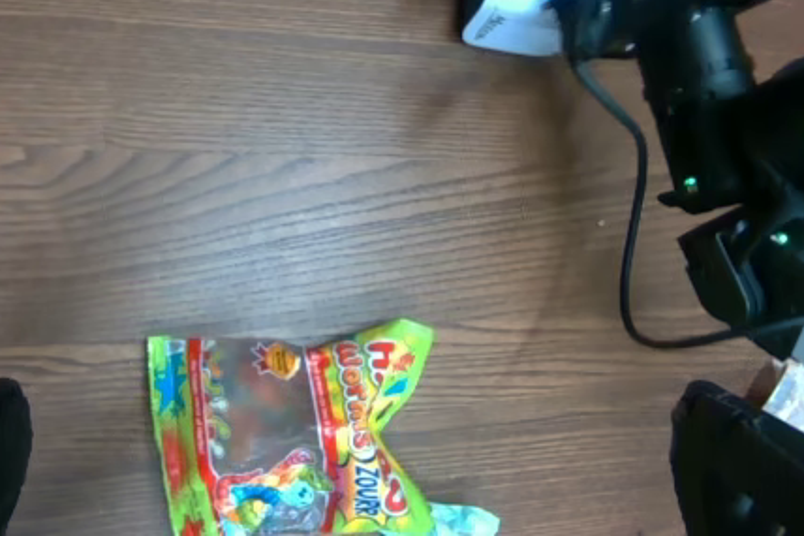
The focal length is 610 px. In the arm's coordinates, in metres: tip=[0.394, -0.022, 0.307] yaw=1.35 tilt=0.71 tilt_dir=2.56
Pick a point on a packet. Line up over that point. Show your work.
Packet: pixel (275, 410)
Spot straight below the gripper: (199, 346)
Gap right in the picture ≈ 0.044 m
Gap up in the picture ≈ -0.036 m
Picture right, in the arm's axes = (cos(yaw), sin(yaw)) = (cos(1.35), sin(1.35)) = (0.219, 0.976)
Picture up, in the arm's axes = (-sin(yaw), cos(yaw)) = (-0.976, 0.219)
Move = gap right × picture right + gap up × picture up = 0.044 × (0.219, 0.976) + (-0.036) × (-0.976, 0.219) = (0.045, 0.035) m
New position = tip + move = (0.394, -0.022) + (0.045, 0.035) = (0.439, 0.013) m
Length of the move = √(0.045² + 0.035²) = 0.057 m
Lined up before moving (within 0.02 m)? 0.057 ≥ 0.02, so no
